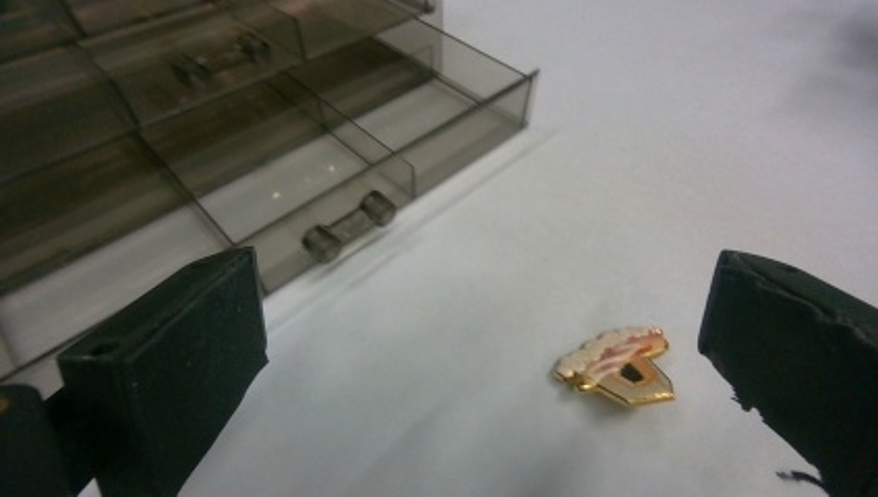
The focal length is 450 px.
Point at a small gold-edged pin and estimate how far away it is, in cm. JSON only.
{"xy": [607, 367], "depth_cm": 13.8}
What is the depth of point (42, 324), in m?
0.155
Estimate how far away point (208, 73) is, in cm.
16.8
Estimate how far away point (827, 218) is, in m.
0.189
